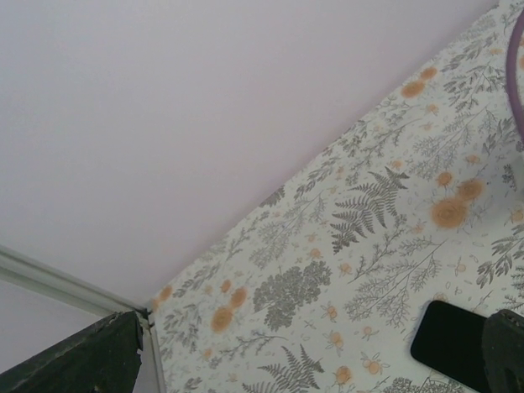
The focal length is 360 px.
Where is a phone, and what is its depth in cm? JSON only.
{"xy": [447, 348], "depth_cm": 37.0}
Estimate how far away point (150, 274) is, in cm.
65.1
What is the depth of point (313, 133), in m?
0.643
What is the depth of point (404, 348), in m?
0.401
